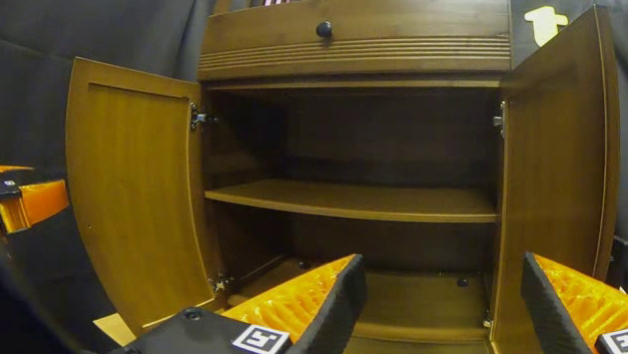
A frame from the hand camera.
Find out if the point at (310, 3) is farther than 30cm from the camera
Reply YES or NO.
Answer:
YES
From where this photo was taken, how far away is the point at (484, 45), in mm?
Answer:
Roughly 360mm.
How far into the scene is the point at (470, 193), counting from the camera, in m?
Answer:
The depth is 0.582m.
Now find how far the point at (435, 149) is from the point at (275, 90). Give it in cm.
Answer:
I get 41.5cm.
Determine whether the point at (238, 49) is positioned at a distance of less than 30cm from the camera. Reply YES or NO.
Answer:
NO
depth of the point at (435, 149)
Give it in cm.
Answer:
It's roughly 73.0cm from the lens.
